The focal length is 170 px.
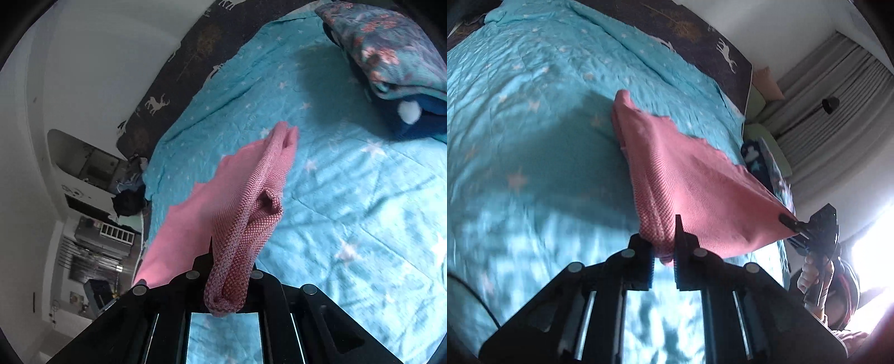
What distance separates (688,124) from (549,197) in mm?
349

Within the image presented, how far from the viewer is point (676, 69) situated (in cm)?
69.8

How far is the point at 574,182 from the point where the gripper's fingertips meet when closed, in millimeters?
99

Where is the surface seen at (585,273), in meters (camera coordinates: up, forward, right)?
(-0.043, 0.063, -0.036)

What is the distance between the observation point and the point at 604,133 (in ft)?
0.707

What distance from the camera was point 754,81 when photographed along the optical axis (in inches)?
44.57

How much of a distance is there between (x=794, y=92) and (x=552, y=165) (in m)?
1.792

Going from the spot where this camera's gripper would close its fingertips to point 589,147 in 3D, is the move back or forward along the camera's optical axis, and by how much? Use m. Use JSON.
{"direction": "forward", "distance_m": 0.059}

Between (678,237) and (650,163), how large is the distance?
0.209 feet

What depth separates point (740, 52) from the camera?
3.330 ft

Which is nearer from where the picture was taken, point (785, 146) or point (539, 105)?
point (539, 105)

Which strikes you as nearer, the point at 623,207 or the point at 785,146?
the point at 623,207

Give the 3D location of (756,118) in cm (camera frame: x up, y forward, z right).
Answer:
(57.2, 141.6, 89.6)

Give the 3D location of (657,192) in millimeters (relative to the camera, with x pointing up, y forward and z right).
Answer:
(-10, 117, -4)

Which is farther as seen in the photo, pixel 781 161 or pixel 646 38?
pixel 781 161

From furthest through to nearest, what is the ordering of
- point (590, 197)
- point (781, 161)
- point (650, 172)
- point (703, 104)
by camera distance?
point (781, 161), point (703, 104), point (590, 197), point (650, 172)

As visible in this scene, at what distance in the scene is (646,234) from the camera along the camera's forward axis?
96 mm

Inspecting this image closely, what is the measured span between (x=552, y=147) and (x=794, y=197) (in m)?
1.425

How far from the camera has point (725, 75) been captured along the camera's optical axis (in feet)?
3.134

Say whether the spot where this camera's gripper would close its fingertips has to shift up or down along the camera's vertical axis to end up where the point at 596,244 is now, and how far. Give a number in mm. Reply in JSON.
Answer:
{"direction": "down", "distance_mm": 27}

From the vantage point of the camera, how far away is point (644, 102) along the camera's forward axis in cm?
33.0

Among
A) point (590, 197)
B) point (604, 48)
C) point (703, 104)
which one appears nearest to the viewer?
point (590, 197)

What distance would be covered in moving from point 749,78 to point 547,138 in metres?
1.438

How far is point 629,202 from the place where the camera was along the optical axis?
188 mm

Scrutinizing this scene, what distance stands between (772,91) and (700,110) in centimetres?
116.4

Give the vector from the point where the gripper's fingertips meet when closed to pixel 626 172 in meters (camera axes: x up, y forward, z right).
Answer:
(0.041, 0.076, -0.045)

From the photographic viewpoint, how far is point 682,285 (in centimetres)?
6.6
